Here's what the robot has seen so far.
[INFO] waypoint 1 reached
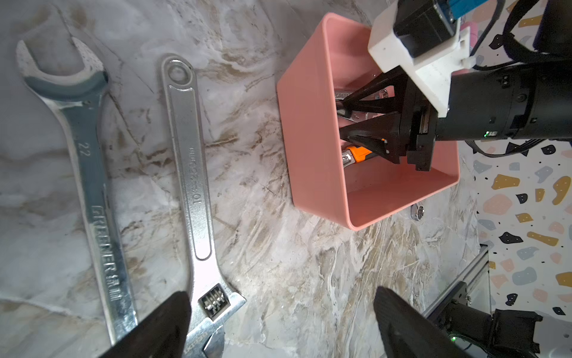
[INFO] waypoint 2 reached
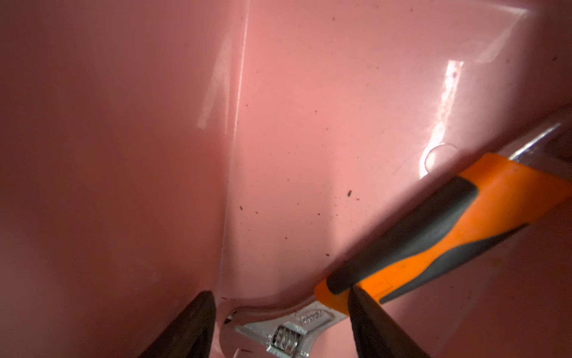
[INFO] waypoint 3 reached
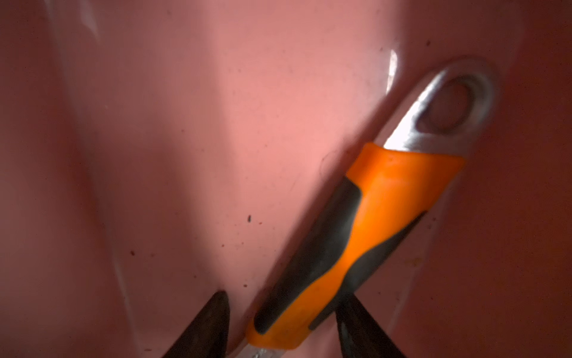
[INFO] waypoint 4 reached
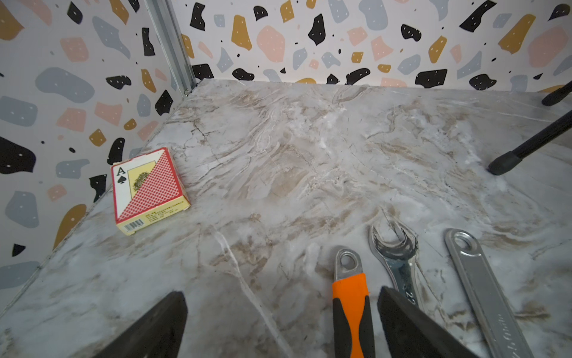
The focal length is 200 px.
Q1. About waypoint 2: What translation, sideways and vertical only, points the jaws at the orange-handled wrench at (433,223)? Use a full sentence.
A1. To line the gripper up with the orange-handled wrench at (433,223), it should move 0.059 m right and 0.041 m up.

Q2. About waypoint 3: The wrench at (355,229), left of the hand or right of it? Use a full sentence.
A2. To line up with the wrench at (355,229), the gripper must shift right.

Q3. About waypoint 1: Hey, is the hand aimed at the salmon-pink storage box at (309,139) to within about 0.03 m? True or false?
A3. False

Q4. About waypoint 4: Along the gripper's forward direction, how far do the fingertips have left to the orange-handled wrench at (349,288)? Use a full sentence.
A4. Looking down the gripper's axis, the fingertips are behind the orange-handled wrench at (349,288) by 0.045 m.

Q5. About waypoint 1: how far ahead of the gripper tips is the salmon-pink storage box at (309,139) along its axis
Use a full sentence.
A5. Ignoring sideways offset, the salmon-pink storage box at (309,139) is ahead of the fingertips along the approach axis by 0.111 m.

